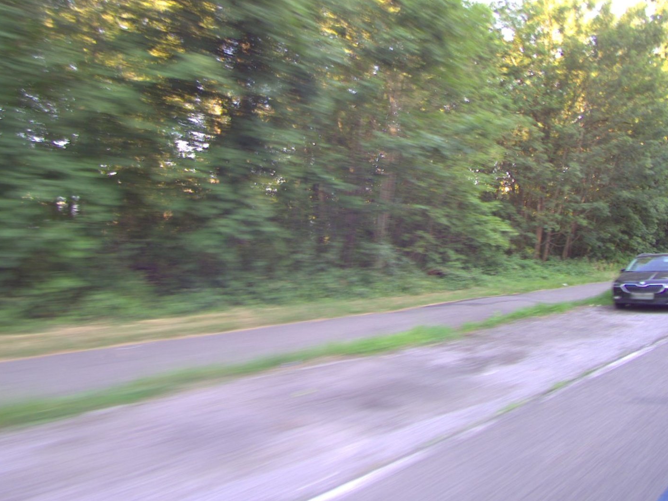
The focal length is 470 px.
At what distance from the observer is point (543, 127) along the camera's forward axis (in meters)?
27.1

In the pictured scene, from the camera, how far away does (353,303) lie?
11.4 metres

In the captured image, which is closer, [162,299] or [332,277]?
[162,299]

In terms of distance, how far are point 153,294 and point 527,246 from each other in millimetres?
20919

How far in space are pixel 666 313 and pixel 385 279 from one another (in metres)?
6.52

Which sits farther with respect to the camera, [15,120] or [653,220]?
[653,220]

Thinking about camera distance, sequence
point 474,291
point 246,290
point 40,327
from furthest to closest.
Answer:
point 474,291, point 246,290, point 40,327

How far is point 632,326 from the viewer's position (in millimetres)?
9471

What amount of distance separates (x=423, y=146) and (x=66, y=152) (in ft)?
25.4

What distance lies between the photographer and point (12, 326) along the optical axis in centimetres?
706

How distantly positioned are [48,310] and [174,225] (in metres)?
4.12

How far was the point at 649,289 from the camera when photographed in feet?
39.8

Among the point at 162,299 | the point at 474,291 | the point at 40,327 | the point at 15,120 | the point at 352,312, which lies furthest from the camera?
the point at 474,291

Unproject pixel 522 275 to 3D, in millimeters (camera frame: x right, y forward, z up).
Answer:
(7299, 18797, -925)

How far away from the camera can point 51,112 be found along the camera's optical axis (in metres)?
7.14

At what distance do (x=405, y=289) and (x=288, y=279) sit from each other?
154 inches

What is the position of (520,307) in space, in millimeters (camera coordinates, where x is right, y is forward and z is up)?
(4264, 11086, -1250)

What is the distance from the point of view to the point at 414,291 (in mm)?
13691

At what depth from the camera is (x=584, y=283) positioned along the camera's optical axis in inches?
730

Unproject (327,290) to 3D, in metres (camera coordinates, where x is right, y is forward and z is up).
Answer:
(-0.18, 12.00, -0.98)

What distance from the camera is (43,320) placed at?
7288 mm

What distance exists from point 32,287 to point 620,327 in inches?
419

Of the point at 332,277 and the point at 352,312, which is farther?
the point at 332,277
